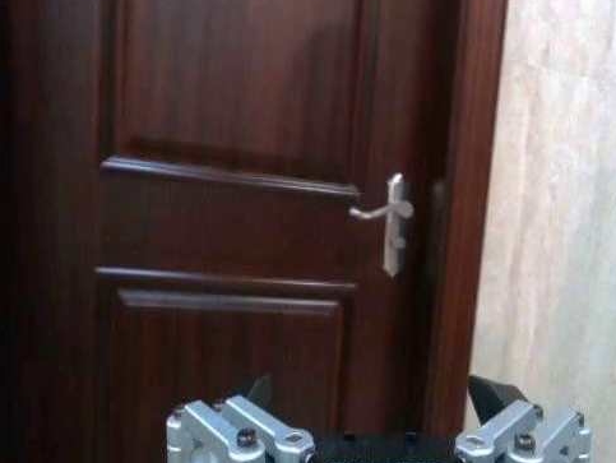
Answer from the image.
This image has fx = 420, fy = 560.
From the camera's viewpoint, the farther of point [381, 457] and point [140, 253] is point [140, 253].
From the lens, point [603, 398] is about 81.6 cm away.
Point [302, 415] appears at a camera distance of 82.6 cm.
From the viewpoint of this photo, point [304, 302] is 80.3 cm away.
